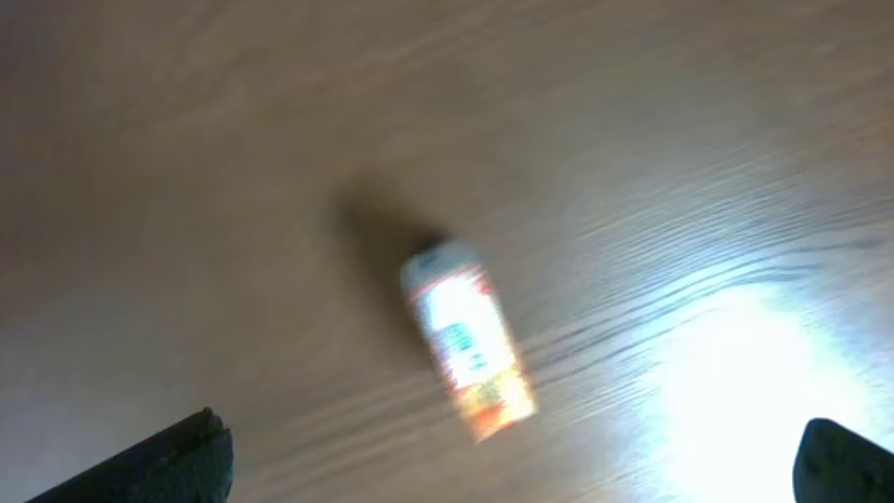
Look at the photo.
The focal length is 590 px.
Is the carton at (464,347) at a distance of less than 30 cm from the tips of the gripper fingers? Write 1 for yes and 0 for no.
1
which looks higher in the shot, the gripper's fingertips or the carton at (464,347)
the carton at (464,347)
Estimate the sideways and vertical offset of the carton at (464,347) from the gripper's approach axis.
1.9 cm left, 6.8 cm down
